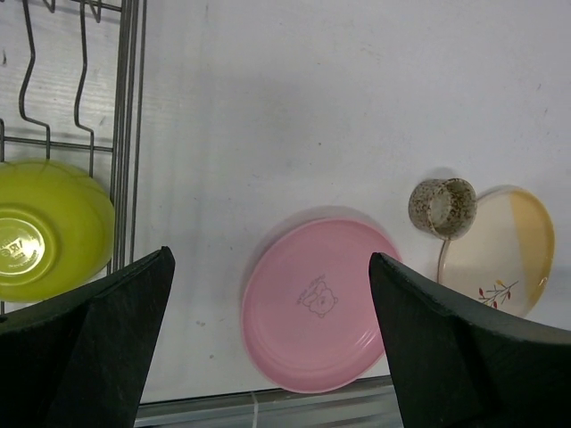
**Question:** If the robot picked up the dish rack located at (105, 151) and carried it over to the small printed emblem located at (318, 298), would it move up or down in the image?
A. down B. up
**Answer:** A.

**Question:** If the robot picked up the small printed emblem, would it need to carry it left or right to reach the lime-green bowl located at (56, 213)?
A. left B. right
**Answer:** A.

**Question:** Toward which side of the frame must the small printed emblem be moved to get to the dish rack located at (105, 151)? Pick left or right.
A. left B. right
**Answer:** A.

**Question:** Quick one: is the lime-green bowl located at (56, 213) closer to the lens than the small printed emblem, or farther?
A. farther B. closer
**Answer:** B.

**Question:** quick one: in the image, would the small printed emblem go down or up to get to the lime-green bowl located at (56, 213)?
A. down B. up
**Answer:** B.

